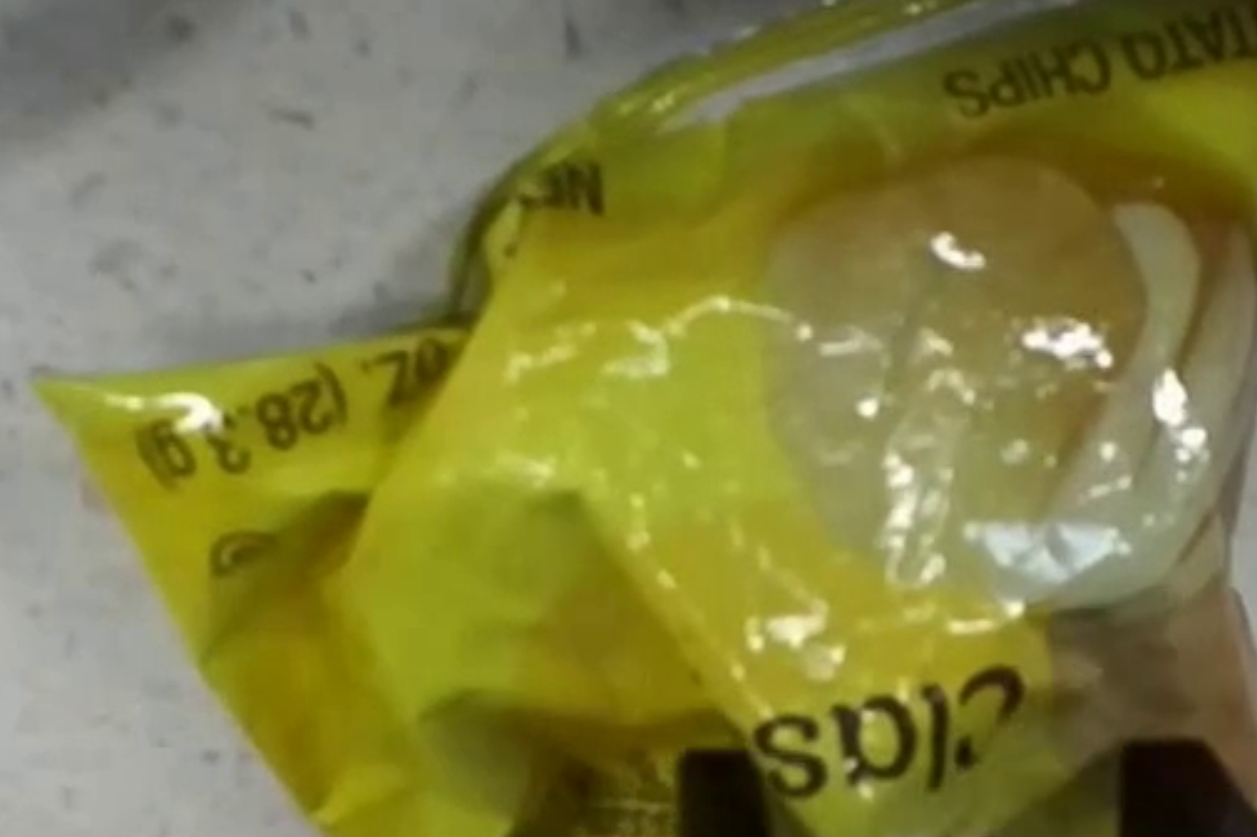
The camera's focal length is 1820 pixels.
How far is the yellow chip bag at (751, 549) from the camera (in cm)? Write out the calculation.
Real size ≈ 10.0 cm
Opposite edges: (130, 527), (1222, 566)
Size in the image = √((1222 - 130)² + (566 - 527)²) = 1093 px
Distance from the camera = focal length × real size / size in the image = 1820 × 10.0 / 1093 = 16.7 cm
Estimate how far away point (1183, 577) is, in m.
0.161
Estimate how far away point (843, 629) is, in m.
0.153
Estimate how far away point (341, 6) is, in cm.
16.1
